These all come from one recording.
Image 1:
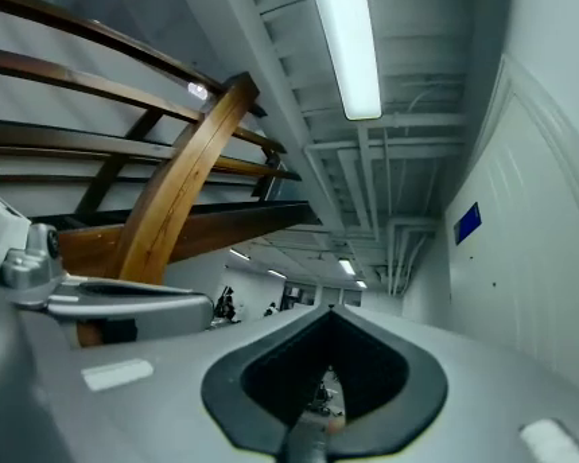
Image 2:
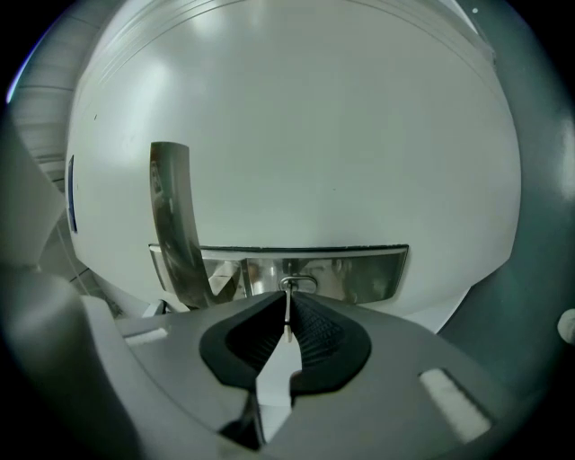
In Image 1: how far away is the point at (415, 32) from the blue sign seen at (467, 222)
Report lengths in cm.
97.5cm
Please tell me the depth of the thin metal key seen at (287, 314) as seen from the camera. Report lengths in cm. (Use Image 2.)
9.9cm
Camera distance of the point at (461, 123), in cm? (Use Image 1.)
69.2cm
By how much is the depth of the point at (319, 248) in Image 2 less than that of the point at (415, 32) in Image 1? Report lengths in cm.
44.1cm
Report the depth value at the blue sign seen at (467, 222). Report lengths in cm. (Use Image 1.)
72.1cm
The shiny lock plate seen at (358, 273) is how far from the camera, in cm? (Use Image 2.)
12.8cm
